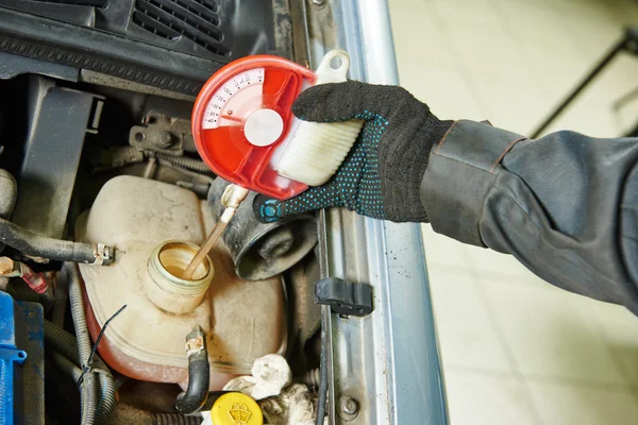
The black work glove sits 82.1 centimetres from the camera.
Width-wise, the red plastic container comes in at 12.2 centimetres.
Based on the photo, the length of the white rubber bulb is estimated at 13.1 centimetres.
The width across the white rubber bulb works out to 5.6 centimetres.
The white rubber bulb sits 80.0 centimetres from the camera.
